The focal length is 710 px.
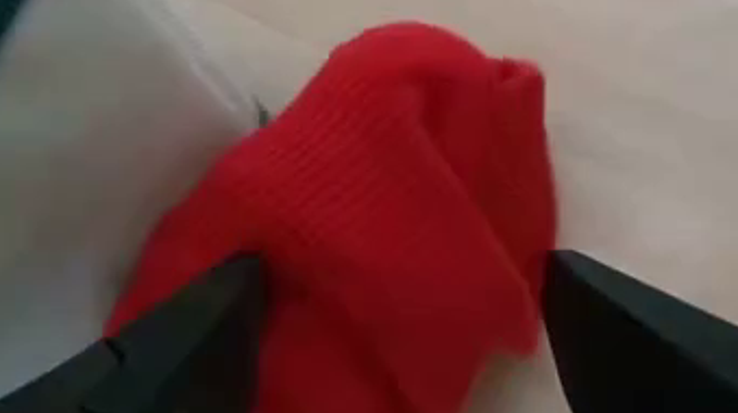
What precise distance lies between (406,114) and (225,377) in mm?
47

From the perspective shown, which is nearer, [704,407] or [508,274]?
[704,407]

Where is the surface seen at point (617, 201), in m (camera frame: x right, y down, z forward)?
(0.052, -0.001, 0.153)

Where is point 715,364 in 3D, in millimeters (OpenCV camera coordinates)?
(33, 15, 71)

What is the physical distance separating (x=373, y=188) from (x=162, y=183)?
0.03 m

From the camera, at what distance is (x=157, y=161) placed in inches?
4.30

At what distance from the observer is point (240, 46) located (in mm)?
197

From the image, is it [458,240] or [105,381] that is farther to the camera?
[458,240]

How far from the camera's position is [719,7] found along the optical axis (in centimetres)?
15.8

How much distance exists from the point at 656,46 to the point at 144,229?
11.7cm

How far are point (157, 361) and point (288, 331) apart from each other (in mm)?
44

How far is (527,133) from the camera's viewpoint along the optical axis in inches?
5.20

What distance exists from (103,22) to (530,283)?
9.4 cm

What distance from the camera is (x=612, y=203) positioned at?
0.15 m

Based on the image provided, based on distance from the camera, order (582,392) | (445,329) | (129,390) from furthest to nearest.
(445,329) → (582,392) → (129,390)

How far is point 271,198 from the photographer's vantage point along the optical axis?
0.11 m

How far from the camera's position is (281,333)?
11.2 centimetres

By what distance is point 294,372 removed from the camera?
4.51 inches

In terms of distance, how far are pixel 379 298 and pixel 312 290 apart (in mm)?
11

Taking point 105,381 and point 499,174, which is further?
point 499,174

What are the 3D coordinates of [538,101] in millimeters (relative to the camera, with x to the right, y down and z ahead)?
(31, -20, 132)

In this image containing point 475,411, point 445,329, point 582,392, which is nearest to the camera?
point 582,392

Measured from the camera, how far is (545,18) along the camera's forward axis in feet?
0.56
